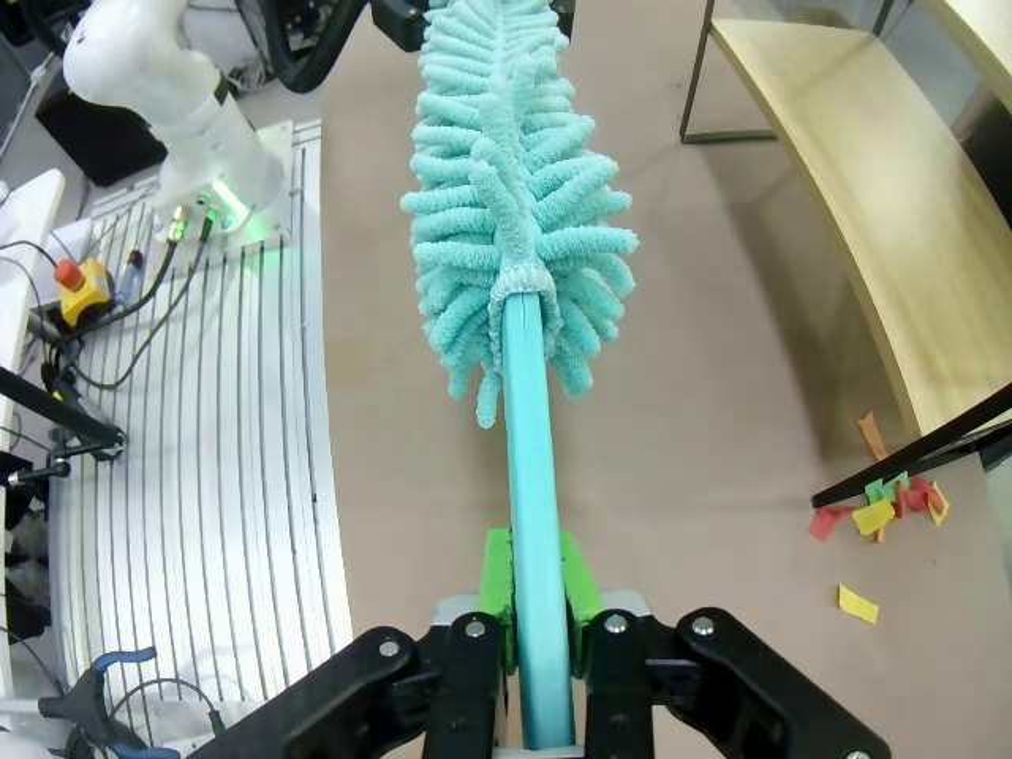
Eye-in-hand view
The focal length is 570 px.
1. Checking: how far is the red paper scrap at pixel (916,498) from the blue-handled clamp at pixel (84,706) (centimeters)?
82.2 cm
